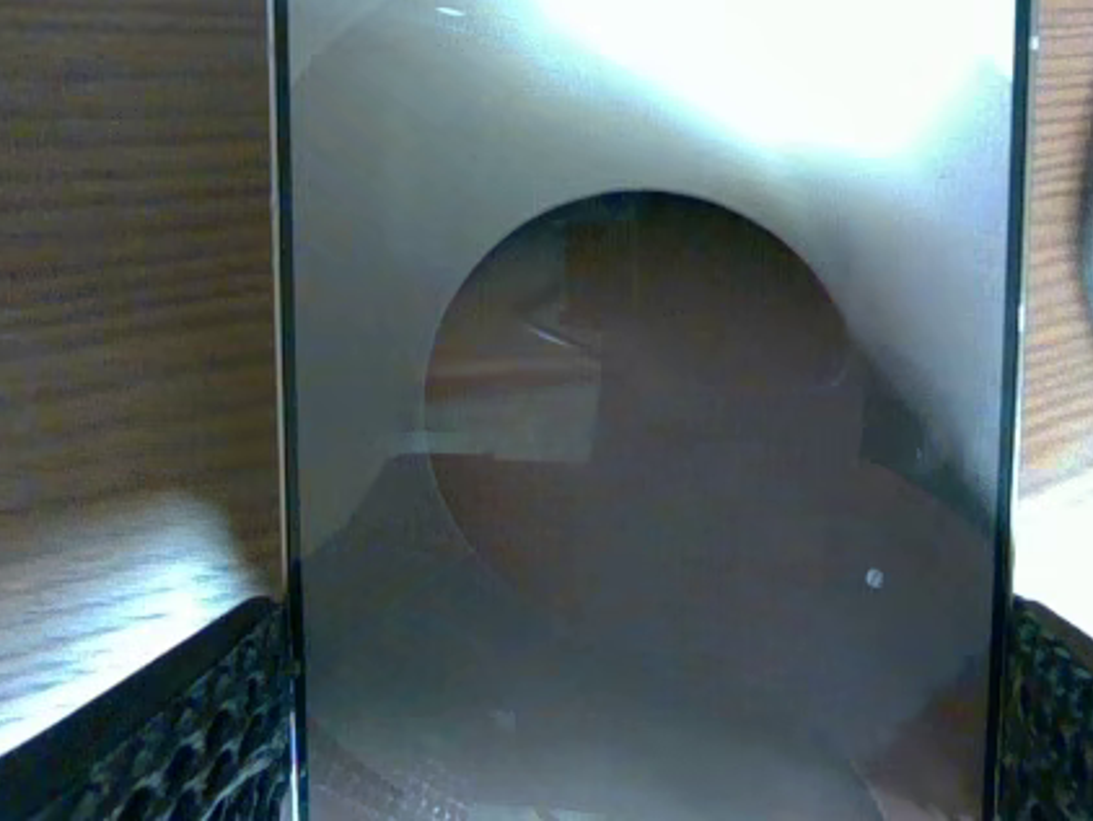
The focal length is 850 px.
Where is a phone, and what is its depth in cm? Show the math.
Position in the image: (651, 117)
Opposite edges: (279, 362), (1015, 359)
Size in pixels = √((1015 − 279)² + (362 − 359)²) = 736 px
True size ≈ 7.5 cm
Distance from the camera = focal length × true size / size in pixels = 850 × 7.5 / 736 = 8.7 cm
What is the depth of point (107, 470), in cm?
11.0
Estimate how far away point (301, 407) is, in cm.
8.7
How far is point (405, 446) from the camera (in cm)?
8.7
